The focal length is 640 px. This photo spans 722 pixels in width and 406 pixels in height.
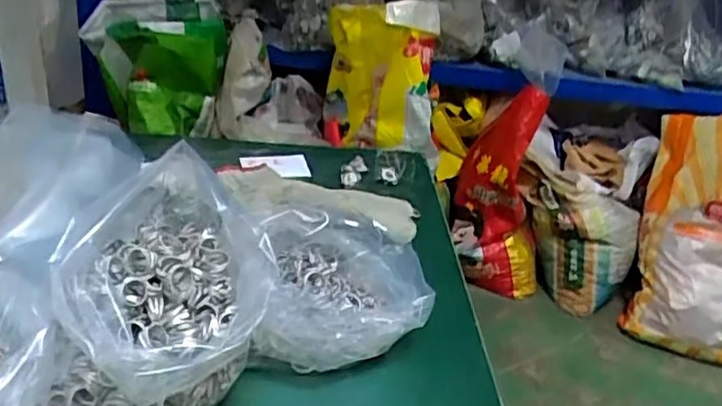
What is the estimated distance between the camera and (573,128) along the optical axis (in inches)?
80.91

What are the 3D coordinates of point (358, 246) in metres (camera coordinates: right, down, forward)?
(-0.002, 0.036, 0.529)

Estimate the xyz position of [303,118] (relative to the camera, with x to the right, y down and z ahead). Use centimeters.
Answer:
(-16.3, -24.1, 182.1)

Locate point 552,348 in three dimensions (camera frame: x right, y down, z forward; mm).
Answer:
(511, 388, 1706)

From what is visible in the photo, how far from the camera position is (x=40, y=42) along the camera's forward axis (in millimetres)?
641

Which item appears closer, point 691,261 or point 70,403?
point 70,403

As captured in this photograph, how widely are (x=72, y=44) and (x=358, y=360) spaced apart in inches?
70.42

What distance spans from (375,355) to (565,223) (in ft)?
4.747

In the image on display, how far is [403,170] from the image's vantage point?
0.780m

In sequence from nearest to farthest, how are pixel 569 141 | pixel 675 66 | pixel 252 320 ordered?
pixel 252 320 < pixel 675 66 < pixel 569 141

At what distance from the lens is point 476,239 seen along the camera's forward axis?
181.4 centimetres

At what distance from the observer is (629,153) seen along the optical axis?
1.995 meters

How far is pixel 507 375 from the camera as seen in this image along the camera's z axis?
160.0cm

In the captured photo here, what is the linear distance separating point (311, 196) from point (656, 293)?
1.387m

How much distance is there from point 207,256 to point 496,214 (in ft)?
4.756

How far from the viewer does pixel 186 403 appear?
0.387 m

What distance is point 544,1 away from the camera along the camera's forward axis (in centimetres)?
175.2

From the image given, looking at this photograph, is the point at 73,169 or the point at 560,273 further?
the point at 560,273

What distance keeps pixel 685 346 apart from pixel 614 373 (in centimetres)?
20.7

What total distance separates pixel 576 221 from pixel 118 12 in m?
1.308

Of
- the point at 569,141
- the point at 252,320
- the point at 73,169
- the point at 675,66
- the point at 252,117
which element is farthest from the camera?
the point at 569,141

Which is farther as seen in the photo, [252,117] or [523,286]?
[523,286]

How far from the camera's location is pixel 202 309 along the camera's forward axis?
1.309 feet
